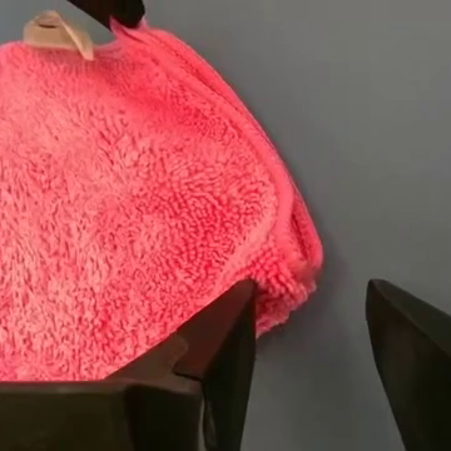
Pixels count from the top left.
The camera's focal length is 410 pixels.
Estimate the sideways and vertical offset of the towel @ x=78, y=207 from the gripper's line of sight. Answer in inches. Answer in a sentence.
Slide 3.3 inches to the left and 0.5 inches up.
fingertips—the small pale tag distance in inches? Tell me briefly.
5.8 inches, roughly.
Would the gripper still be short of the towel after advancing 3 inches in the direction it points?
no
